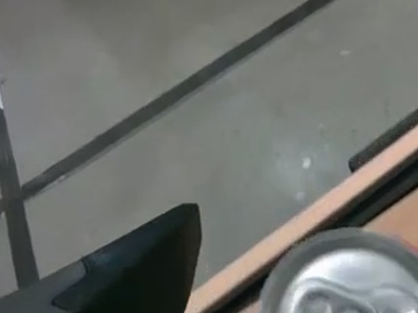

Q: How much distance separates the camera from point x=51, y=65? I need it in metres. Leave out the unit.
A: 2.0
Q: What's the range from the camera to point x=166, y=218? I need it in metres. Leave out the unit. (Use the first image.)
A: 0.1
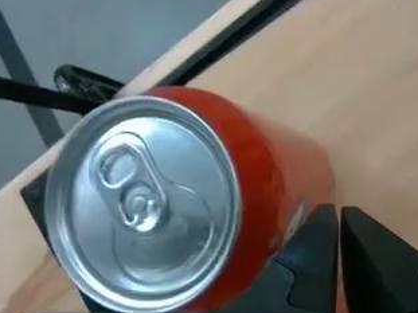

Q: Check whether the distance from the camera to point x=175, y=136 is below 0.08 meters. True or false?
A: False
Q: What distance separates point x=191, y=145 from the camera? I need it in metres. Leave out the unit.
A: 0.1
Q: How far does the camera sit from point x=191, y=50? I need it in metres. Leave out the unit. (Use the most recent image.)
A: 0.3
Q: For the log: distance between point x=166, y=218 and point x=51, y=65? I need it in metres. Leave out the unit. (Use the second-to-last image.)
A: 2.0
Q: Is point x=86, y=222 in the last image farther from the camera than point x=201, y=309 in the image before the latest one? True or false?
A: False
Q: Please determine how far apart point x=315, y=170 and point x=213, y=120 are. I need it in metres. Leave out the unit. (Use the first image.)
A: 0.4
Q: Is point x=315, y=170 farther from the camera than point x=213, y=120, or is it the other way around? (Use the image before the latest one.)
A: point x=213, y=120
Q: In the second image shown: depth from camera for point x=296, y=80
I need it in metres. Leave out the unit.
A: 0.2
